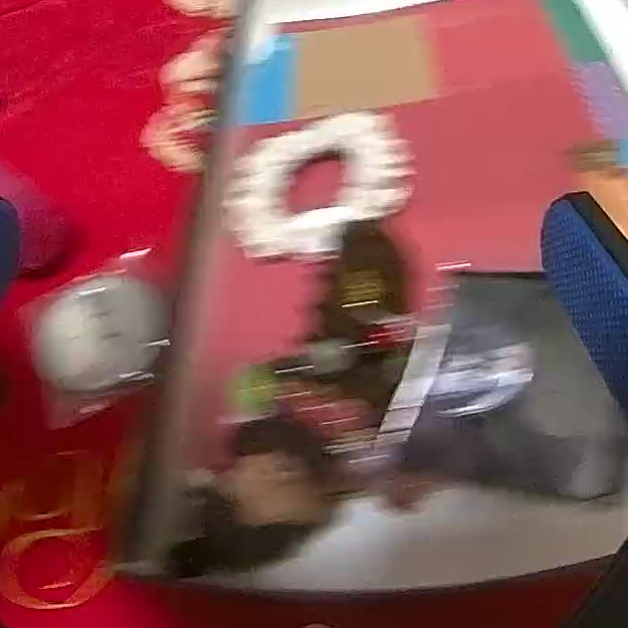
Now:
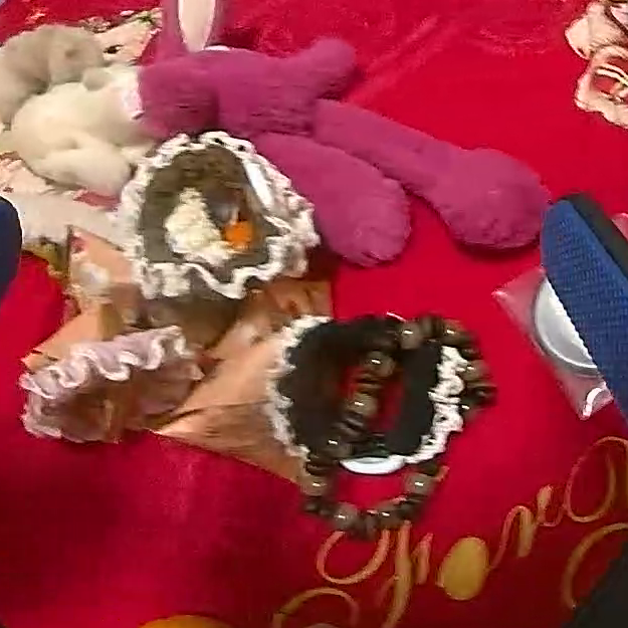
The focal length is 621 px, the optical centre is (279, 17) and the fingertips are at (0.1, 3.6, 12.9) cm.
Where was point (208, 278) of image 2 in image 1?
out of view
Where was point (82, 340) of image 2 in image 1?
out of view
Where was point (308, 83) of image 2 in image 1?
out of view
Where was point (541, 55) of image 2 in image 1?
[139, 89]
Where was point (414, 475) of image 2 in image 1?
out of view
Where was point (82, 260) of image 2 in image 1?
out of view
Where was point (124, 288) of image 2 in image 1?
out of view
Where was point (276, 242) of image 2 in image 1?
out of view
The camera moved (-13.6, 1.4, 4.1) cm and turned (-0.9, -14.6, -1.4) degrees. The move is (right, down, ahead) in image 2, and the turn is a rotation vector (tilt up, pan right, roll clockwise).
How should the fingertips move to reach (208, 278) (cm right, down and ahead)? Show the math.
Same point in image 1: out of view, so can't triangulate
Depth by eye ≈ 19.6 cm
Right of the camera ≈ -2.4 cm
Down from the camera ≈ 8.9 cm
Offset = (right, down, depth) - fingertips = (-2.4, 8.9, 19.6) - (0.1, 3.6, 12.9) = (-2.5, 5.3, 6.7) cm
Would closing now pinch that exact spot? no
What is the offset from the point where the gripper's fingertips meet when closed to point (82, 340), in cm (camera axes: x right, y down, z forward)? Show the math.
Same point in image 1: out of view, so can't triangulate
Depth by eye ≈ 19.6 cm
Right of the camera ≈ -7.2 cm
Down from the camera ≈ 11.8 cm
Offset = (right, down, depth) - fingertips = (-7.2, 11.8, 19.6) - (0.1, 3.6, 12.9) = (-7.3, 8.2, 6.7) cm
Would closing now pinch that exact spot? no
